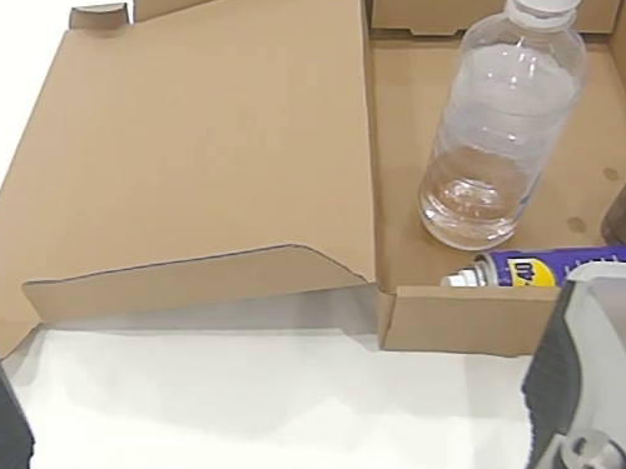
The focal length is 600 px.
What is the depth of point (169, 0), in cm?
52.2
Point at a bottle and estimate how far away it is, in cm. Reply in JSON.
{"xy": [520, 76], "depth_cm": 28.2}
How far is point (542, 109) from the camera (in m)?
0.29
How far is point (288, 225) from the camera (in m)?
0.35
